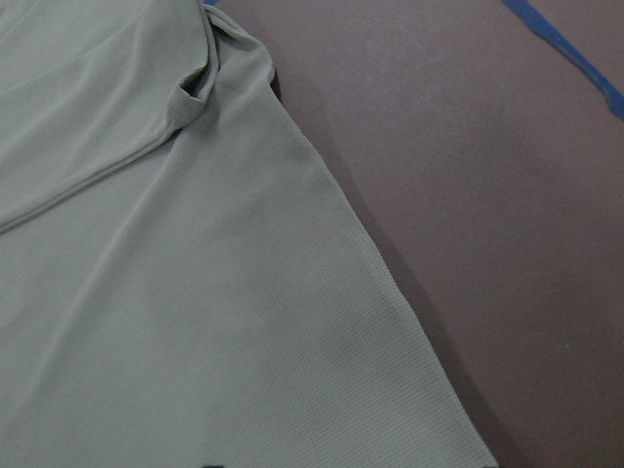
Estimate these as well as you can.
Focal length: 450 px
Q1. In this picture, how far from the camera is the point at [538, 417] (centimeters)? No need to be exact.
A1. The depth is 21 cm.

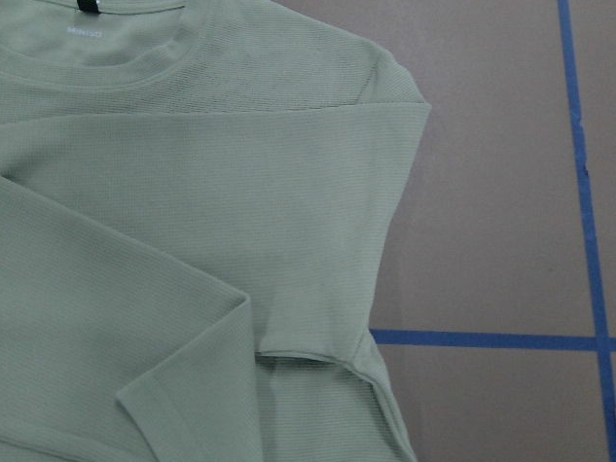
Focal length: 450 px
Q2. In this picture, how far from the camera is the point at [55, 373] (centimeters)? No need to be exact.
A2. The depth is 28 cm.

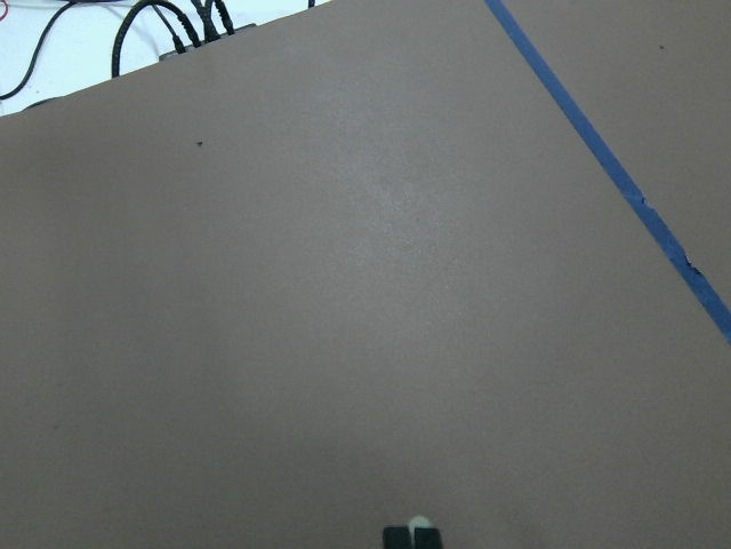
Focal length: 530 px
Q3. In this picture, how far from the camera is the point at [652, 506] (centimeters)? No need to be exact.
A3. The depth is 23 cm.

